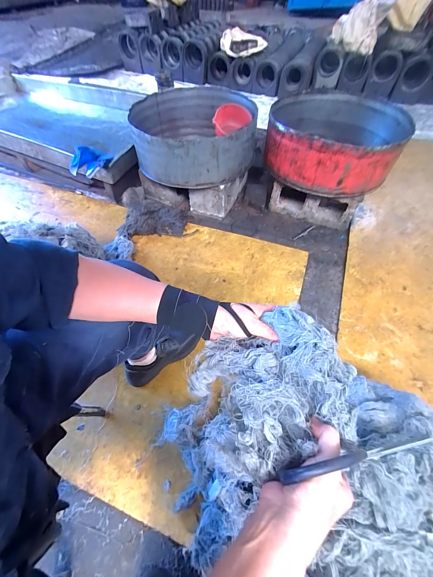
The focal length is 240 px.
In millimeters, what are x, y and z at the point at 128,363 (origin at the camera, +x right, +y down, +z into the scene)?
(-251, 214, 692)

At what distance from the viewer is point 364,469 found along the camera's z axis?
0.416m

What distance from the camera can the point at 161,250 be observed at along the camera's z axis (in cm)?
109.8

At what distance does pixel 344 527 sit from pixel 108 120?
2166 mm

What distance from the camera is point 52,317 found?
314 mm

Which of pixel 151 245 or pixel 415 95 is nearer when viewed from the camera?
pixel 151 245

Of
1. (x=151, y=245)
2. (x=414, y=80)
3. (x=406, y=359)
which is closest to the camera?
(x=406, y=359)

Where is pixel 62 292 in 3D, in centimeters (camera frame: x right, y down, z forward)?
(-19.1, 0.5, 30.0)

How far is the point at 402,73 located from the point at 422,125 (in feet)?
1.764

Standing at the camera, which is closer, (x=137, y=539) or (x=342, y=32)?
(x=137, y=539)

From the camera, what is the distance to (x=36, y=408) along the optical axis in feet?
1.223

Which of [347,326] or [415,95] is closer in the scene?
[347,326]

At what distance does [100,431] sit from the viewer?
0.686 meters

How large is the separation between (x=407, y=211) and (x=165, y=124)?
4.411ft

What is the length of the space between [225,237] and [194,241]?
5.67 inches

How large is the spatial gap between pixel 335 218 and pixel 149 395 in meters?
1.090

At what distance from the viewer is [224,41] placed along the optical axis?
1.945 m

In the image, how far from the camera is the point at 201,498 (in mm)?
602

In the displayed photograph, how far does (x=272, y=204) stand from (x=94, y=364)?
1026mm

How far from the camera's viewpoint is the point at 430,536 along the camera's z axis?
51.9 cm

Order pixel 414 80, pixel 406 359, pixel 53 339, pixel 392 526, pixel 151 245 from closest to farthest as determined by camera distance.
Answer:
pixel 53 339 < pixel 392 526 < pixel 406 359 < pixel 151 245 < pixel 414 80

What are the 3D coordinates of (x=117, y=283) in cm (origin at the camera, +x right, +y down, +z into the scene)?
(-13.7, -0.7, 33.7)

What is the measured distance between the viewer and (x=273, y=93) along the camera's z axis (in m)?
2.135
